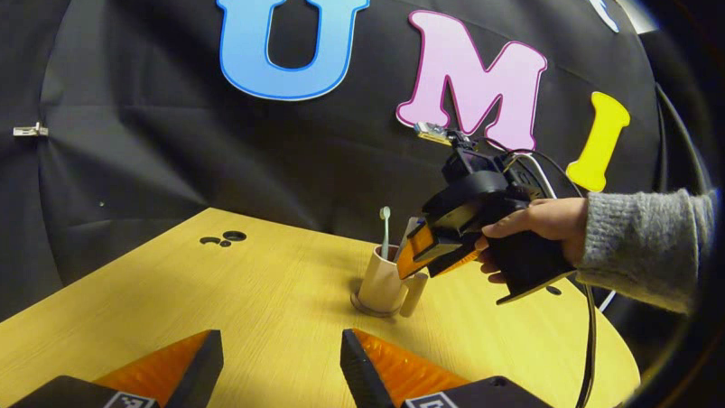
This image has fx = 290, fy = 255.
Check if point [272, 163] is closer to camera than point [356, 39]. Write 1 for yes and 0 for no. 0
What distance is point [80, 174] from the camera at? By my estimate, point [80, 174] is 16.6 inches from the camera.
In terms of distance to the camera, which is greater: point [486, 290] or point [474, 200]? Checking point [486, 290] against point [474, 200], the farther from the camera turns out to be point [486, 290].
